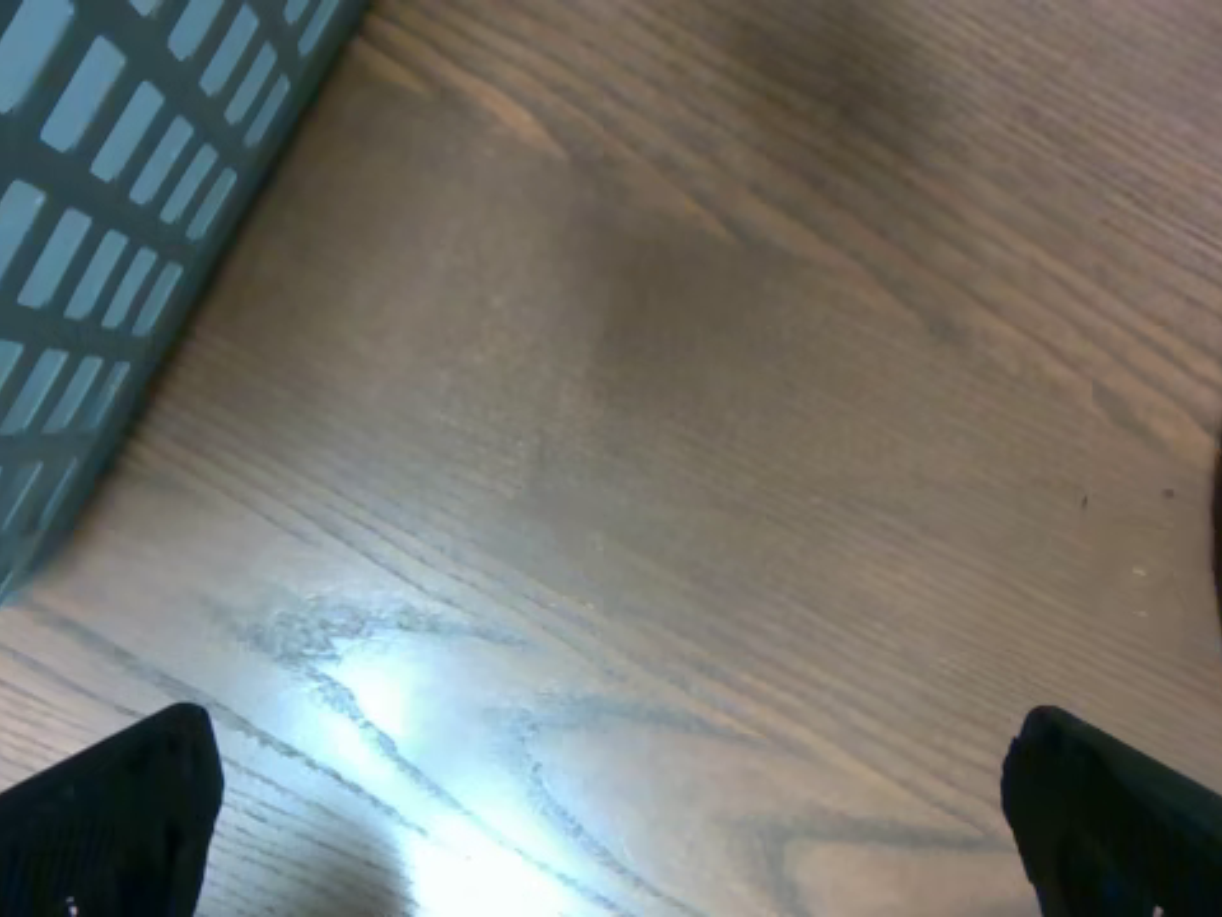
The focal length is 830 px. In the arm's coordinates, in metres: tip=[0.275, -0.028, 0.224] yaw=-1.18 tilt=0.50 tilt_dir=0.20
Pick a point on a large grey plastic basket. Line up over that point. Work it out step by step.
Large grey plastic basket: pixel (34, 138)
Going straight down, the gripper lands at: (545, 564)
Offset right in the picture ≈ -0.115 m
Offset up in the picture ≈ 0.105 m
Picture right, in the arm's axes = (cos(yaw), sin(yaw)) = (cos(-1.18), sin(-1.18)) = (0.381, -0.925)
Picture up, in the arm's axes = (-sin(yaw), cos(yaw)) = (0.925, 0.381)
Move = offset right × picture right + offset up × picture up = -0.115 × (0.381, -0.925) + 0.105 × (0.925, 0.381) = (0.053, 0.146) m
Goal = tip + move = (0.275, -0.028) + (0.053, 0.146) = (0.328, 0.118) m
Distance to move = √(0.053² + 0.146²) = 0.155 m
Lined up to begin with (within 0.02 m)? 0.155 ≥ 0.02, so no
